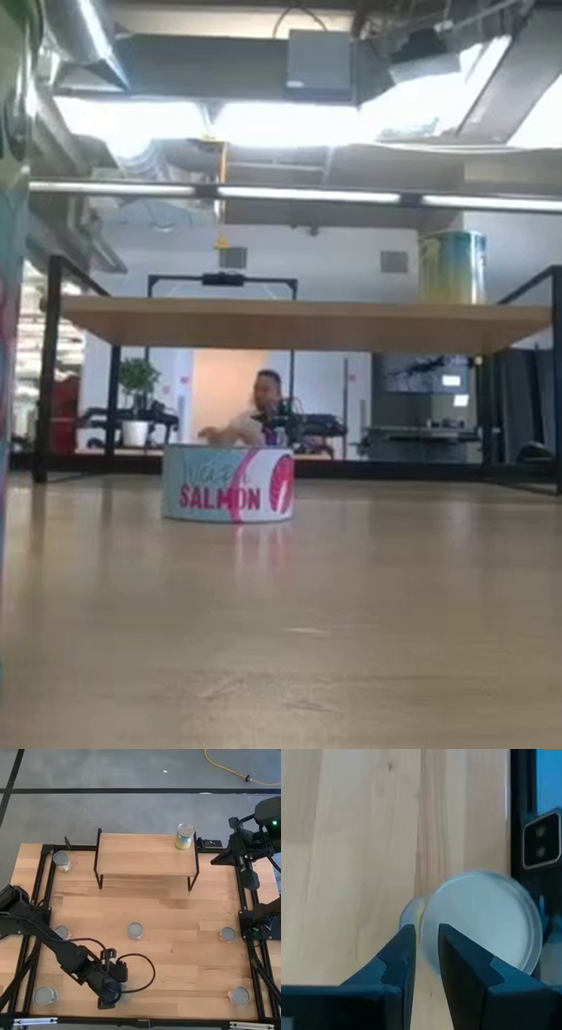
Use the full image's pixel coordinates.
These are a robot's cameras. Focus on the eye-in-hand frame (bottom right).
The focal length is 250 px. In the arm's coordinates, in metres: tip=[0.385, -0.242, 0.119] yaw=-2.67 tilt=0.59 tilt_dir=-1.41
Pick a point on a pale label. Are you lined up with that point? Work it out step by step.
Pale label: at (481, 922)
Where the gripper would land: (415, 937)
Offset right in the picture ≈ 0.035 m
Offset up in the picture ≈ 0.008 m
Picture right, in the arm's axes = (cos(yaw), sin(yaw)) = (cos(-2.67), sin(-2.67)) = (-0.891, -0.454)
Picture up, in the arm's axes = (-sin(yaw), cos(yaw)) = (0.454, -0.891)
Move = offset right × picture right + offset up × picture up = 0.035 × (-0.891, -0.454) + 0.008 × (0.454, -0.891) = (-0.028, -0.023) m
Target = tip + move = (0.385, -0.242) + (-0.028, -0.023) = (0.357, -0.265) m
Distance to move = √((-0.028)² + (-0.023)²) = 0.036 m
Lined up (within 0.02 m)? 0.036 ≥ 0.02, so no
